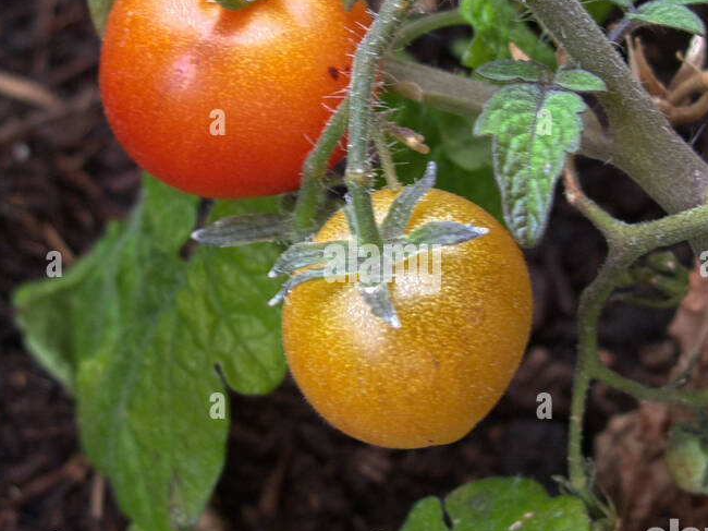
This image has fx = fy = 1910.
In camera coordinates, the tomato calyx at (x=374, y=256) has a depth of 8.2 inches.
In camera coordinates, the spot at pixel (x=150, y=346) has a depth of 11.2 inches.
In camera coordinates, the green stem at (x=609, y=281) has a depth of 9.0 inches.
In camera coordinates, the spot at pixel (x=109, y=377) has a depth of 11.4 inches.
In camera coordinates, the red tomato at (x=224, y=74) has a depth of 8.7 inches.
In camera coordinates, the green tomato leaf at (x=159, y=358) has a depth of 11.1 inches.
